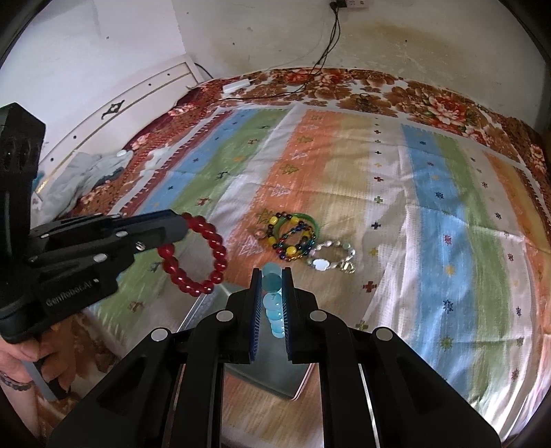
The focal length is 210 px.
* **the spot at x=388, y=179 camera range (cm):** 38.8
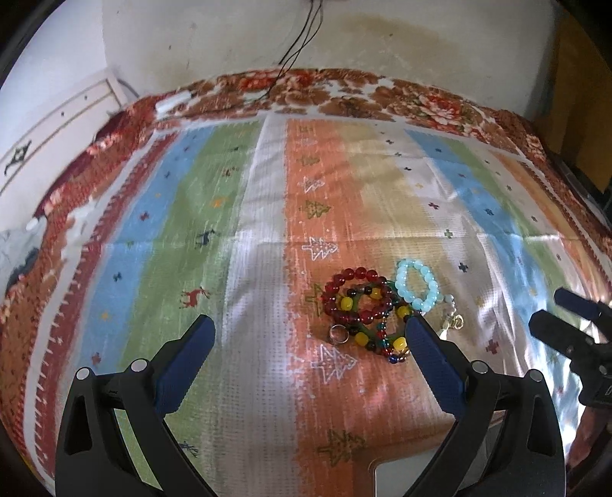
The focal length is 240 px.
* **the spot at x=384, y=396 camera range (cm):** 17.6
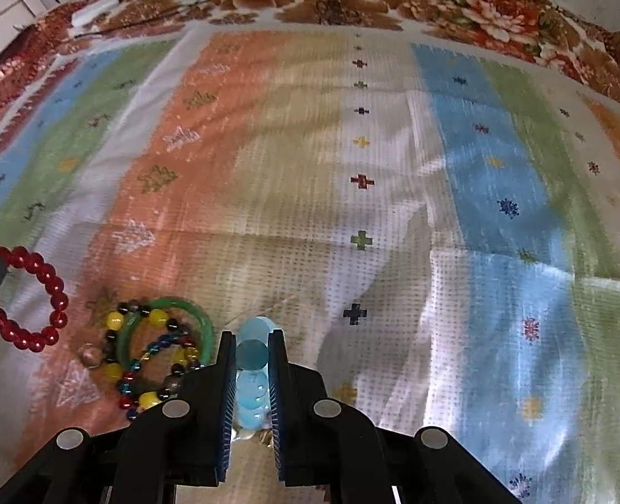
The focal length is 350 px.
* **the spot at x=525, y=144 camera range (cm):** 33.6
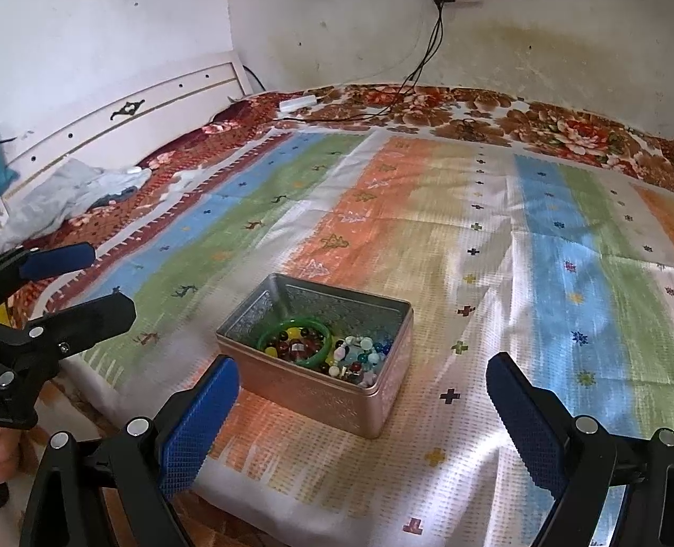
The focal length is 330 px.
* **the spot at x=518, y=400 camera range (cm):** 8.2
